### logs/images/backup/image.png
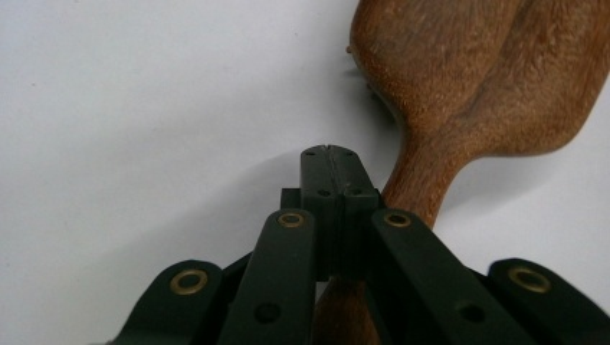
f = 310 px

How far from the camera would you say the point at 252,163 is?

11.6 centimeters from the camera.

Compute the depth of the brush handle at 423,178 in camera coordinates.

The brush handle at 423,178 sits about 8.8 centimeters away.

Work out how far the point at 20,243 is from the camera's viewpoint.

Roughly 10.2 centimeters.

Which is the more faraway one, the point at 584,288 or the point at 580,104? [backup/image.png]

The point at 584,288, by depth.

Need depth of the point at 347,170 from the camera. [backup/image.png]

I'd say 9.0 centimeters.

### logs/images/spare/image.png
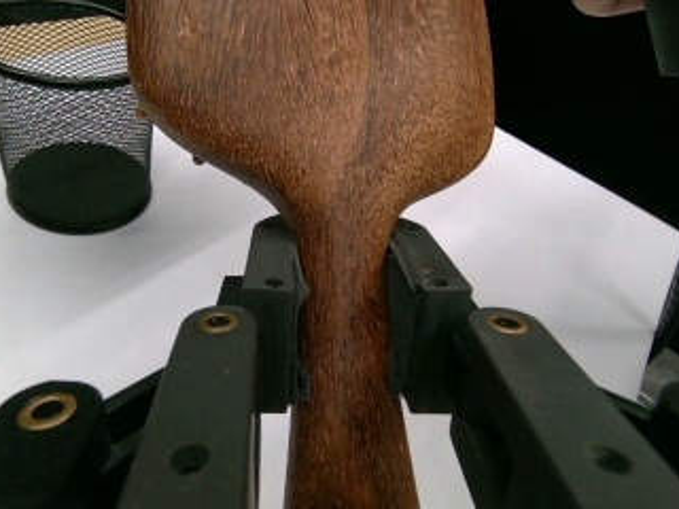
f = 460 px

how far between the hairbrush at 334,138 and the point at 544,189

~41.7 centimeters

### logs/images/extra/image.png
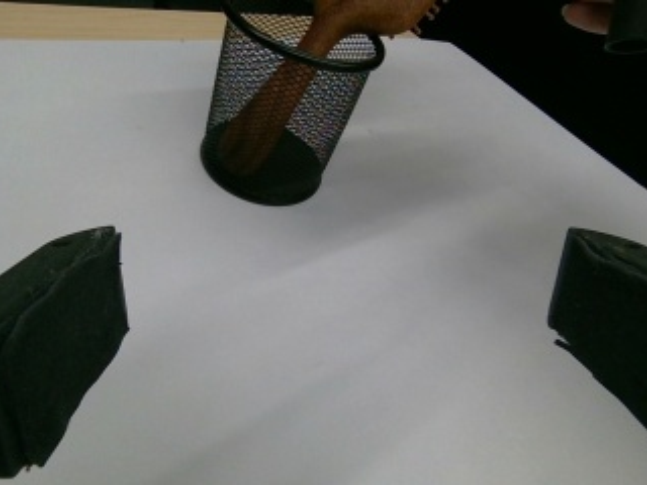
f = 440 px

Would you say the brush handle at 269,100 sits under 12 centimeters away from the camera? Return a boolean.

False

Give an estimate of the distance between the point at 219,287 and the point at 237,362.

About 4.1 centimeters, straight-line.

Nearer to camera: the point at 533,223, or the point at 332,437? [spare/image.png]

I'd say the point at 332,437.

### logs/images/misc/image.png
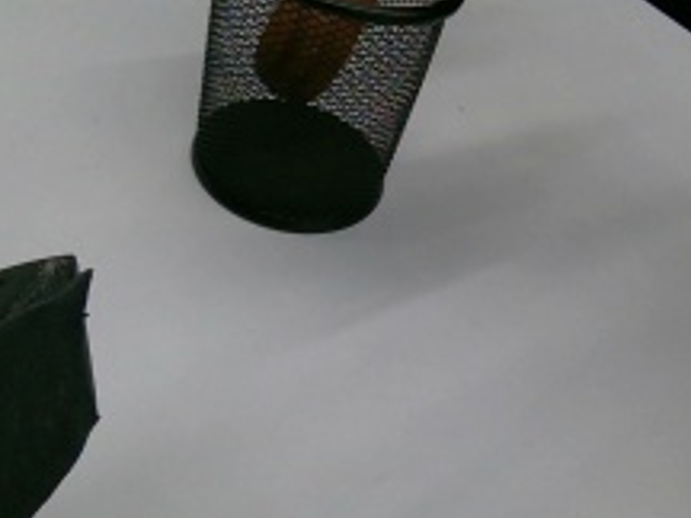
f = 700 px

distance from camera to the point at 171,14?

Somewhere near 36.8 centimeters.

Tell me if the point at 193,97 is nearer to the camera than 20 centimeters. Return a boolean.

False

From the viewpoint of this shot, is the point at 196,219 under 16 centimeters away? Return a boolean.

False

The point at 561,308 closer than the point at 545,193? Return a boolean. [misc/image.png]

True

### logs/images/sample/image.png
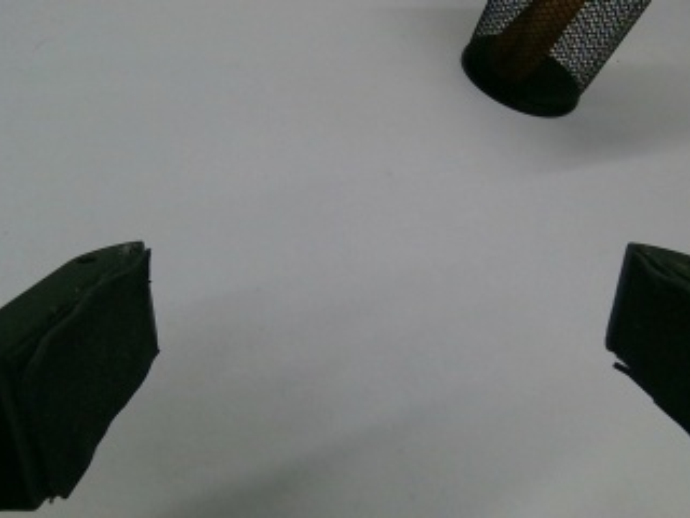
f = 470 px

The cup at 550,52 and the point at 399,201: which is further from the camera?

The cup at 550,52 is more distant.

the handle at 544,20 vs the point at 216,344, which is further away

The handle at 544,20, by depth.

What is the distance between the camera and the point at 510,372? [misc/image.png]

Somewhere near 25.5 centimeters.

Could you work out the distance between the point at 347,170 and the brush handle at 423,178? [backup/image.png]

That's roughly 2.2 centimeters.

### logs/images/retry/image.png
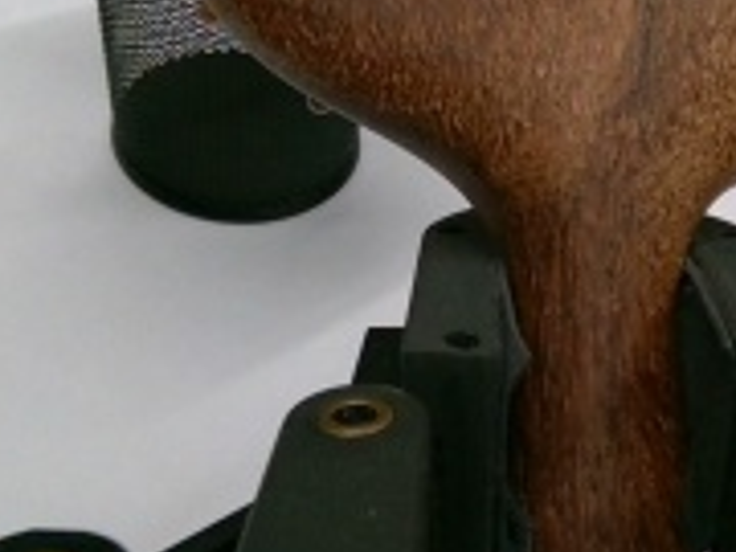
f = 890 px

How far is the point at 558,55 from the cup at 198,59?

Close to 18.0 centimeters.

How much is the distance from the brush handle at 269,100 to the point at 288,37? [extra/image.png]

Estimated: 6.4 centimeters.

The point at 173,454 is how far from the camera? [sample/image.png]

Close to 13.5 centimeters.

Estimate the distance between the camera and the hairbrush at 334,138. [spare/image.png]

I'd say 9.8 centimeters.

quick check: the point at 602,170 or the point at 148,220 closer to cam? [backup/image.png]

The point at 148,220 is closer to the camera.

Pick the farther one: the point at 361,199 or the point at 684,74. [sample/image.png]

It's the point at 684,74.

